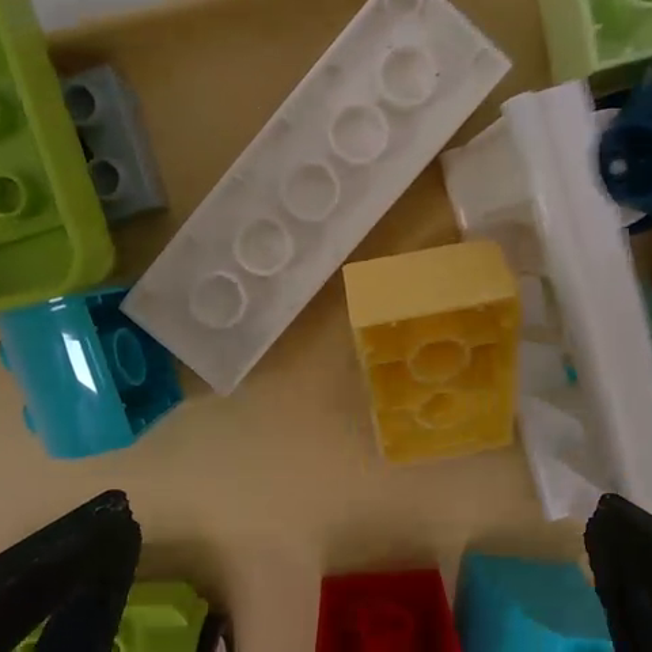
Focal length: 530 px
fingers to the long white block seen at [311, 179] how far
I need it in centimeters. 7.2
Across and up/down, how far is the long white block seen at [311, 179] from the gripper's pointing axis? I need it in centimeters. left 1.1 / up 5.1
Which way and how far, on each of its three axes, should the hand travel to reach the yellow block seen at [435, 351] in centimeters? right 1.5 / up 2.2 / forward 2.5
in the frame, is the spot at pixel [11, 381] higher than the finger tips yes
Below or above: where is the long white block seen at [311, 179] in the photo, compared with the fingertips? above
